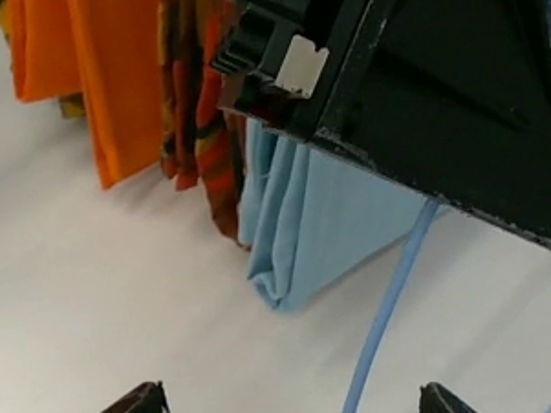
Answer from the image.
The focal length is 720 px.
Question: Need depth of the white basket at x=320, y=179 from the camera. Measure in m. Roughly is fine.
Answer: Not in this picture.

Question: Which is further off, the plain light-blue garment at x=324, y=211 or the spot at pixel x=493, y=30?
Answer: plain light-blue garment at x=324, y=211

